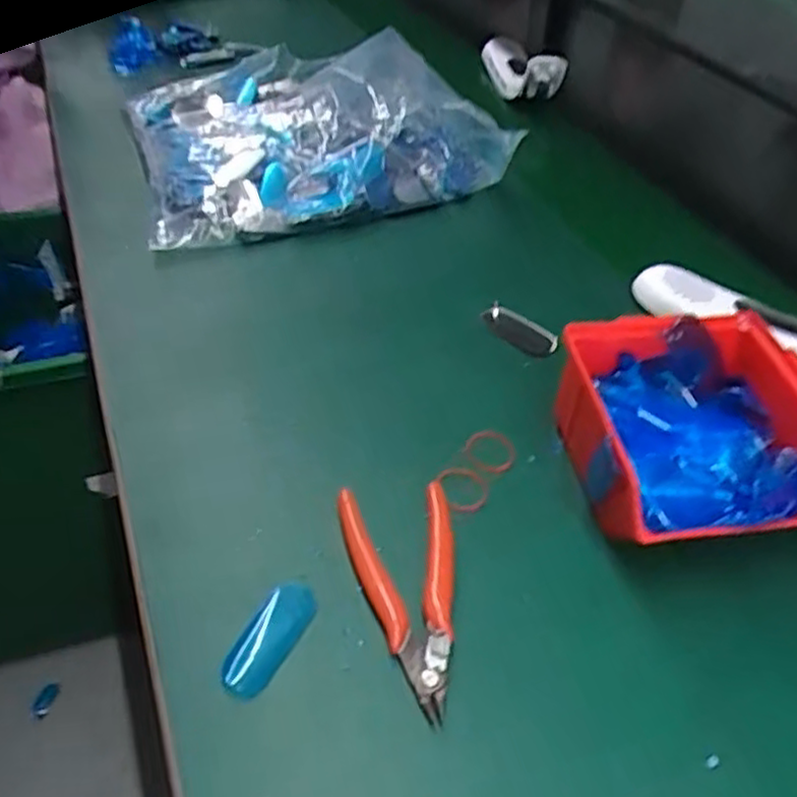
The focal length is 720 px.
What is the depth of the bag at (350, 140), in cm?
67.3
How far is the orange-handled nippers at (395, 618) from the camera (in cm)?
35.2
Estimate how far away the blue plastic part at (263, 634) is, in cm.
33.8
